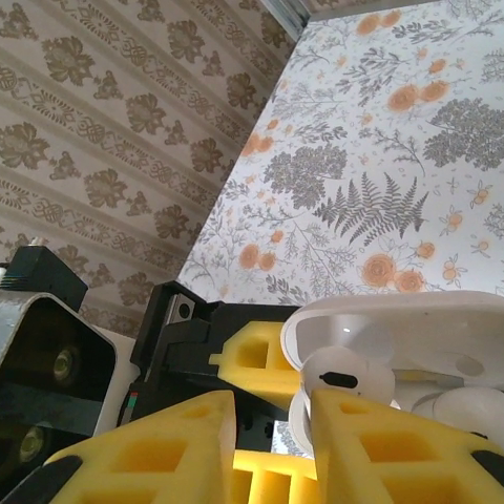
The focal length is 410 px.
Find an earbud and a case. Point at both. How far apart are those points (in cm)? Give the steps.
Earbud: pixel (341, 379), depth ≈ 9.9 cm
Case: pixel (423, 327), depth ≈ 9.3 cm
Offset in the image plane ≈ 2.2 cm
Depth offset = 9.9 - 9.3 = 0.6 cm
Total distance = √(offset in the image plane² + depth offset²) = √(2.2² + 0.6²) = 2.3 cm
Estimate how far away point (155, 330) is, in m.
0.156
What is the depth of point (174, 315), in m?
0.159
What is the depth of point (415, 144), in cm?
50.1
